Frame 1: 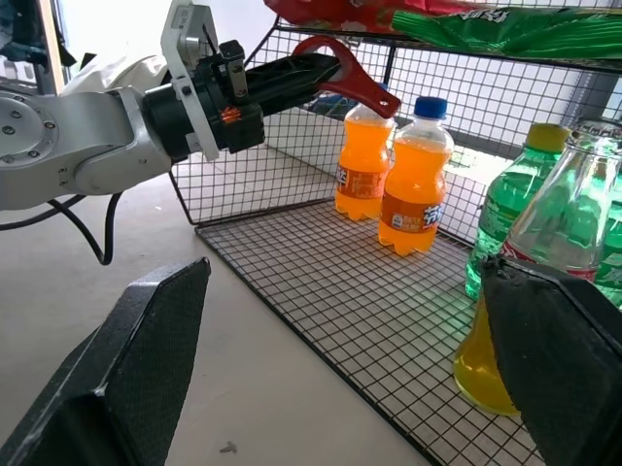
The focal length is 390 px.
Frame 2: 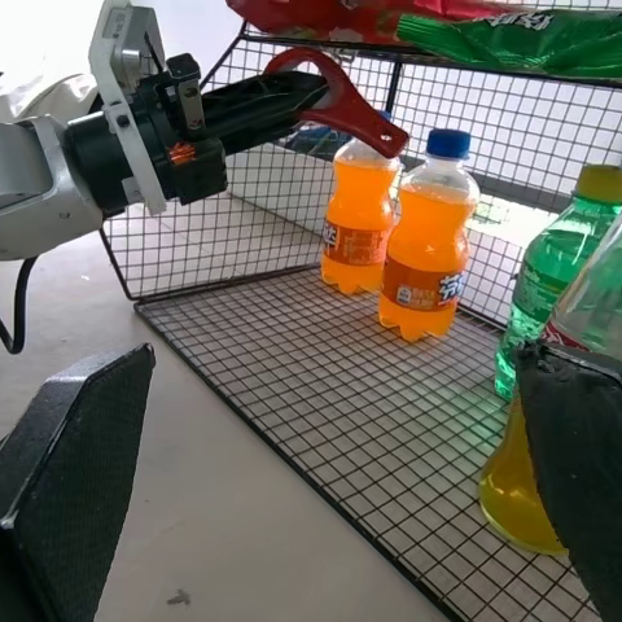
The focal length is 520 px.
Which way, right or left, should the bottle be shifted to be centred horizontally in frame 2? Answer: left
